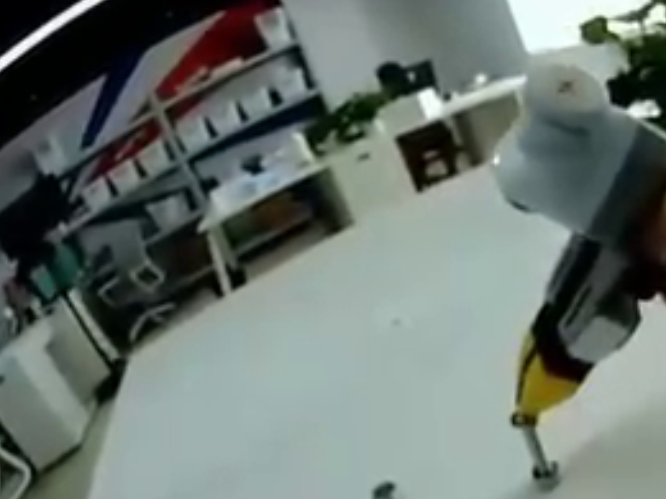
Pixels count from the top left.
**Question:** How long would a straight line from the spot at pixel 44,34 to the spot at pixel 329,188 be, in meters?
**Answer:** 3.25 m

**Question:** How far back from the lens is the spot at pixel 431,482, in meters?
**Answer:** 0.38 m

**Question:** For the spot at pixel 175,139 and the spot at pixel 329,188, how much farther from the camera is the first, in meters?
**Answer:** 2.02 m

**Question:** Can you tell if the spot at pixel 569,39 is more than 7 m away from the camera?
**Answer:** no

